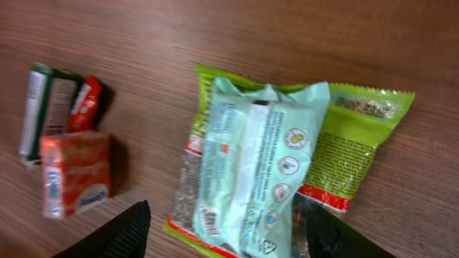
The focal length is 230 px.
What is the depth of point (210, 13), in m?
0.197
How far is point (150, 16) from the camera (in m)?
0.215
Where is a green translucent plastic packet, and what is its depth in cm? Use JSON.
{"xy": [367, 110], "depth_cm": 15.1}
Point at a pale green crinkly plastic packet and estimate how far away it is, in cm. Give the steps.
Pixel: (265, 122)
Endpoints: (203, 156), (306, 172)
Apparent size = sqrt((306 - 203)^2 + (172 - 156)^2) = 104 px
Actual size ≈ 6.7 cm
Distance = focal length * actual size / apparent size = 230 * 6.7 / 104 = 14.8 cm
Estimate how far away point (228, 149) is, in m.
0.151
